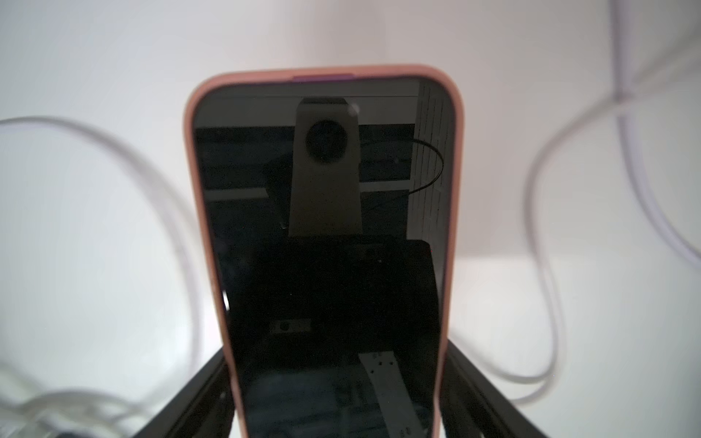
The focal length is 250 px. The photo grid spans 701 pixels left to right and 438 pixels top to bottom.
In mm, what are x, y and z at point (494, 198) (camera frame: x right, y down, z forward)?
(76, -8, 120)

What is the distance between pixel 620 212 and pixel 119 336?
0.277 metres

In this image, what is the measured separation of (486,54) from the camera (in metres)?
0.109

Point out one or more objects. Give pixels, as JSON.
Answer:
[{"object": "pink phone", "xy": [322, 266]}]

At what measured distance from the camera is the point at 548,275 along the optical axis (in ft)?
0.413

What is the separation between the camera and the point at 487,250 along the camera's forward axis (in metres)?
0.125

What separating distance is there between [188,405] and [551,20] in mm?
186

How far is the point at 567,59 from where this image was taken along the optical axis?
108mm

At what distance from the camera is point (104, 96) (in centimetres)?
12.2

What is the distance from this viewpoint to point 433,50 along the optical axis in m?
0.110

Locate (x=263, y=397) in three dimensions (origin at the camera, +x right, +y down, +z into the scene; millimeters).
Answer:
(-25, 56, 81)

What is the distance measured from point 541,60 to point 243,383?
0.169 metres

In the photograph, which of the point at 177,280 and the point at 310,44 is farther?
the point at 177,280

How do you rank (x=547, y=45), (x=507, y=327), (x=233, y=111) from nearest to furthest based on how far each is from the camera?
(x=233, y=111) → (x=547, y=45) → (x=507, y=327)

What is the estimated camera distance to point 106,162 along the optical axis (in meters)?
0.128

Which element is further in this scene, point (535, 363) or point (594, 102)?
point (535, 363)

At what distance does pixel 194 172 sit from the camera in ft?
0.226

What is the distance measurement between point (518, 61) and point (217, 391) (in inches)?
6.58
